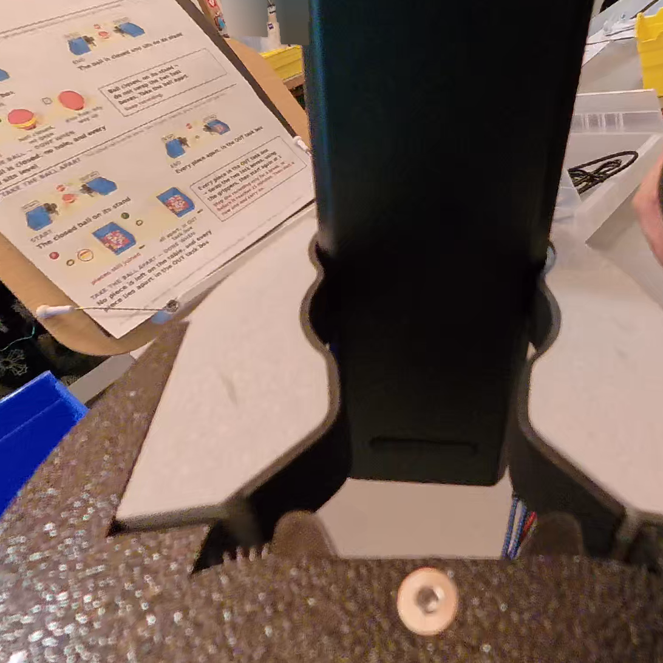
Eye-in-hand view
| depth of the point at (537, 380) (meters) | 0.075 |
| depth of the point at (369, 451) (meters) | 0.138 |
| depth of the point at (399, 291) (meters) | 0.107 |
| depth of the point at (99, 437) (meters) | 0.080 |
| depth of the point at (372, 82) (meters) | 0.081 |
